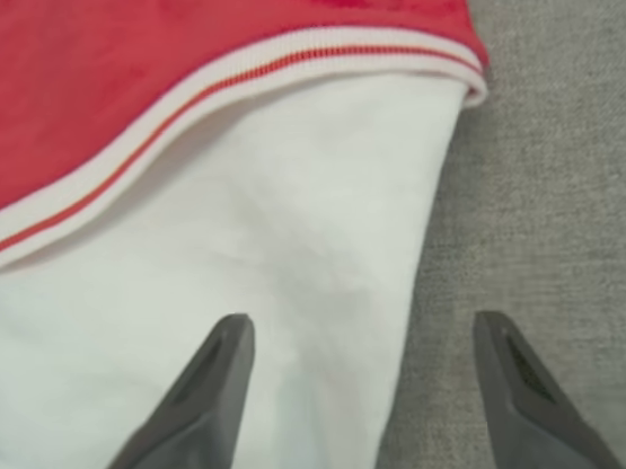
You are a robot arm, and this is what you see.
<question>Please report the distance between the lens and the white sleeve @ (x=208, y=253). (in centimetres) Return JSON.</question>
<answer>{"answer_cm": 13}</answer>
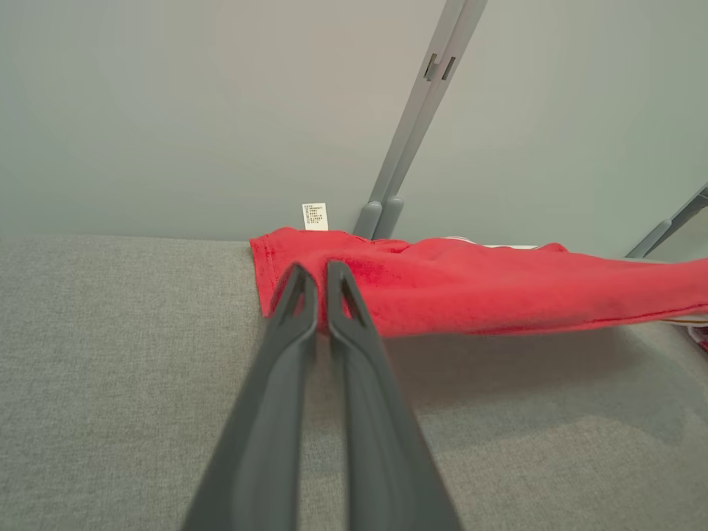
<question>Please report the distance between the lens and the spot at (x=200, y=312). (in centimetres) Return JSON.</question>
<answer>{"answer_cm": 24}</answer>
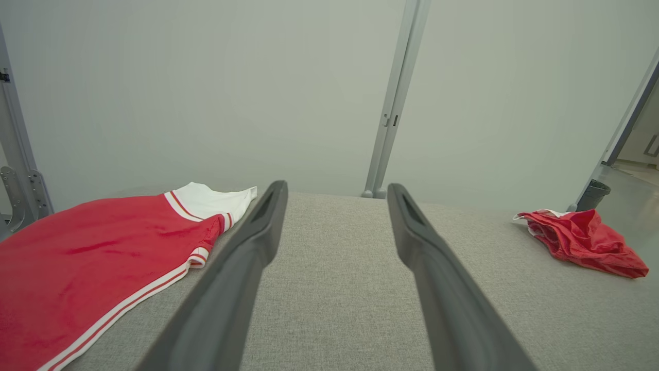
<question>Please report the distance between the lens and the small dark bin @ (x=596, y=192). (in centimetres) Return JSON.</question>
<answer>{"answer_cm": 104}</answer>
